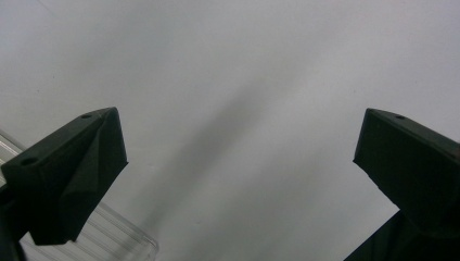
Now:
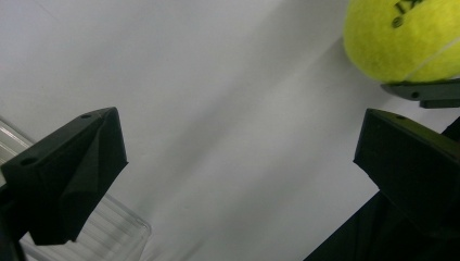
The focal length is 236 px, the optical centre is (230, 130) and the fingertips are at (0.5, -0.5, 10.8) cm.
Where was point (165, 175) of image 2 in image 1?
[173, 188]
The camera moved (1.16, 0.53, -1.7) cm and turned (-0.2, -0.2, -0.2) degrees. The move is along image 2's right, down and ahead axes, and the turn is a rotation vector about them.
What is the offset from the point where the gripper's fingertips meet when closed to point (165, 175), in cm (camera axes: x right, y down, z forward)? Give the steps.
Match in image 1: (173, 188)
Lens distortion: small
Without the rotation = (173, 188) rotated by (0.2, 0.2, 0.2) degrees = (174, 187)
Shift in y = 187 − 175 = 12 px
Pixels from centre = 187 − 130 = 57 px
Depth = (focal length × move down − pixels from centre × move ahead) / shift = (236 × 0.53 − 57 × (-1.7)) / 12 = (125.08 − (-96.9)) / 12 = 221.98 / 12 = 18.5 cm
Right of the camera = (x − centre x) × depth / focal length = (165 − 230) × 18.5 / 236 = -5.1 cm
Down from the camera = (y − centre y) × depth / focal length = (175 − 130) × 18.5 / 236 = 3.5 cm
From the fingertips = (right, down, depth) − fingertips = (-5.1, 3.5, 18.5) − (0.5, -0.5, 10.8) = (-5.6, 4.0, 7.7) cm
Would closing now pinch that exact spot? no
